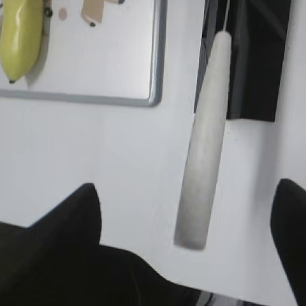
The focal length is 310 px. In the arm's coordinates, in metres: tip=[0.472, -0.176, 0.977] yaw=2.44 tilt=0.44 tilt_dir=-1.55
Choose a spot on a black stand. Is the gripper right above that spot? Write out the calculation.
Black stand: at (256, 58)
Where the gripper would land: (212, 180)
Error right in the picture ≈ 0.013 m
Error up in the picture ≈ 0.084 m
Picture right, in the arm's axes = (cos(yaw), sin(yaw)) = (cos(2.44), sin(2.44)) = (-0.764, 0.645)
Picture up, in the arm's axes = (-sin(yaw), cos(yaw)) = (-0.645, -0.764)
Move = error right × picture right + error up × picture up = 0.013 × (-0.764, 0.645) + 0.084 × (-0.645, -0.764) = (-0.064, -0.056) m
New position = tip + move = (0.472, -0.176) + (-0.064, -0.056) = (0.408, -0.232) m
Distance to move = √((-0.064)² + (-0.056)²) = 0.085 m
Lined up (within 0.02 m)? 0.085 ≥ 0.02, so no
